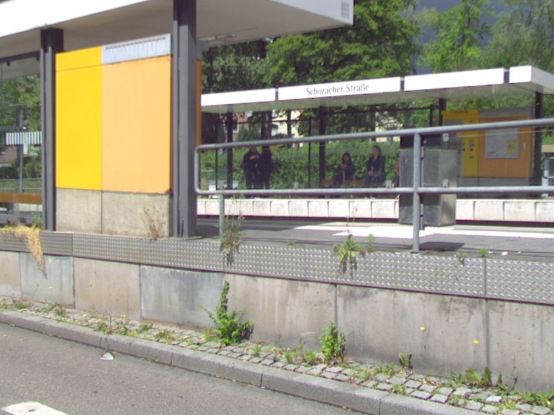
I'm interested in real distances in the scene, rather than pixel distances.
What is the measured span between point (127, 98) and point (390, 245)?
10.4 feet

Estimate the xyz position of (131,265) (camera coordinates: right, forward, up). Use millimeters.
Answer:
(-1527, 6674, -584)

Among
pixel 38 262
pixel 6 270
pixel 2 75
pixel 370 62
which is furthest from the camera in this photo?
pixel 370 62

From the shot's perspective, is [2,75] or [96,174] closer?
[96,174]

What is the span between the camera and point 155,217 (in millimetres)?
6439

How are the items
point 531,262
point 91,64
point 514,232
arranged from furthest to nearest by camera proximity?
point 91,64, point 514,232, point 531,262

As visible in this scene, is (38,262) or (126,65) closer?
(126,65)

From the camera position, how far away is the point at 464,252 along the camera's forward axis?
462cm

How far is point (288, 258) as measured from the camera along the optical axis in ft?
17.7

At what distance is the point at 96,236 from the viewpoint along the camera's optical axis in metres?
7.02

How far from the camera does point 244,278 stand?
5692 mm

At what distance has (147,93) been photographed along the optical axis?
6.43 m

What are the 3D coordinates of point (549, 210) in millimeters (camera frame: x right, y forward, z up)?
(5167, 12572, -49)

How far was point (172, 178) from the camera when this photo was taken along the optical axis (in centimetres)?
632

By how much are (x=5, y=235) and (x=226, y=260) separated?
154 inches

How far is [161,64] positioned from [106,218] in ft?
5.82

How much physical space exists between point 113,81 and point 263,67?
30.1 m

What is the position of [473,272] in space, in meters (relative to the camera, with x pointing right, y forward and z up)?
(1.31, 4.40, -0.42)

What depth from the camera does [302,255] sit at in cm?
529

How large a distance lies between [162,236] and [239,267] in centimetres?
107

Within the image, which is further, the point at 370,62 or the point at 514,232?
the point at 370,62

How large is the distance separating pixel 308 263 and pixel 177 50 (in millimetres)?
2419

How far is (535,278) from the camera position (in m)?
4.18
